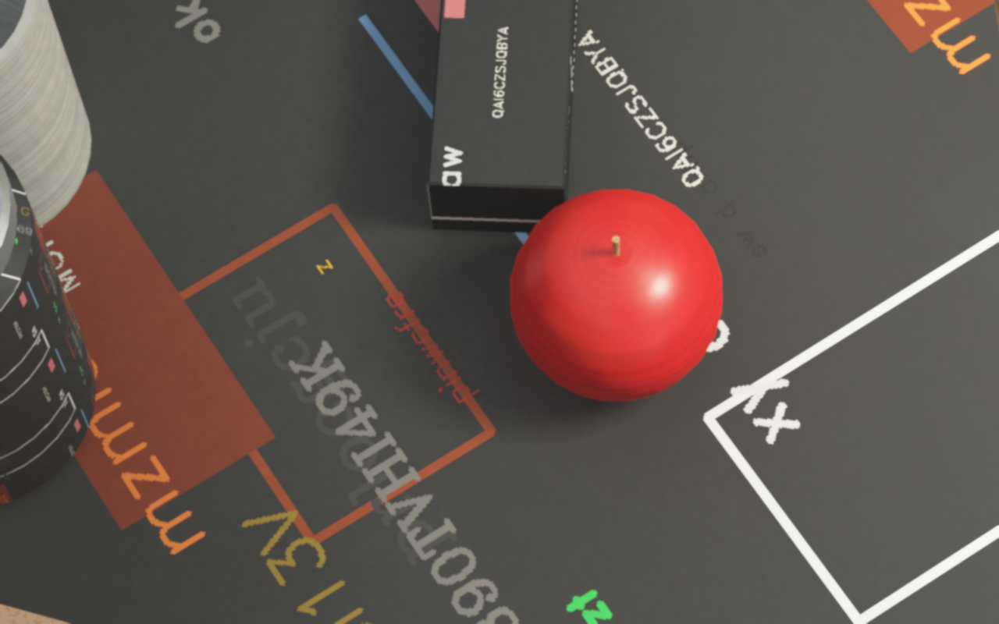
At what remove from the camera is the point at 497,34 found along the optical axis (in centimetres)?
105.0

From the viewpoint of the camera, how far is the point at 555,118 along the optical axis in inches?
40.79

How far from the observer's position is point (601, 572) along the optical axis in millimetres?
1006

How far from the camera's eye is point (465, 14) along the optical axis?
1.054 meters

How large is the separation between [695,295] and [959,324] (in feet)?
0.352

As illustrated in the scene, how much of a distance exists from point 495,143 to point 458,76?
2.9 cm

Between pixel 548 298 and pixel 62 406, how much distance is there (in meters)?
0.163

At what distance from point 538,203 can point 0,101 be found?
0.185 meters

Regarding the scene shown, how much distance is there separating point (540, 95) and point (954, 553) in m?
0.209

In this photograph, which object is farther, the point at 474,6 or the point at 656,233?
the point at 474,6

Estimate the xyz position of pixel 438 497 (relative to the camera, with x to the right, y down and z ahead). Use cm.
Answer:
(-2.1, 6.2, 102.0)

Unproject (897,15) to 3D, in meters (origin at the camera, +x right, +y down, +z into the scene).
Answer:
(0.143, -0.107, 1.090)

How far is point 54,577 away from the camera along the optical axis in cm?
101.3

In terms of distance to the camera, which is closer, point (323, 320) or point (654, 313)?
point (654, 313)

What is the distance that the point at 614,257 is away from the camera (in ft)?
3.220

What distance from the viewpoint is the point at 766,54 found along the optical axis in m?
1.085

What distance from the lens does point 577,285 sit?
3.218 ft

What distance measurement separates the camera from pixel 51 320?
3.137 feet

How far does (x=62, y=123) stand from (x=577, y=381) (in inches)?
7.84

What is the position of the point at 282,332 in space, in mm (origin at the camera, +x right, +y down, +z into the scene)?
(-75, 7, 1047)
